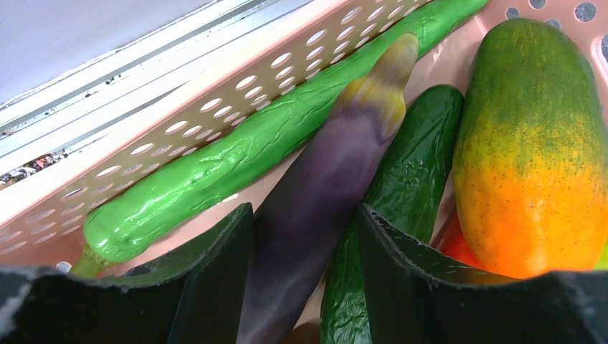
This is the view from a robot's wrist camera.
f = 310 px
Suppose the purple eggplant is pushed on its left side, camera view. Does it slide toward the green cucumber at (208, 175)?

No

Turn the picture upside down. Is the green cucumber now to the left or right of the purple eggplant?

Right

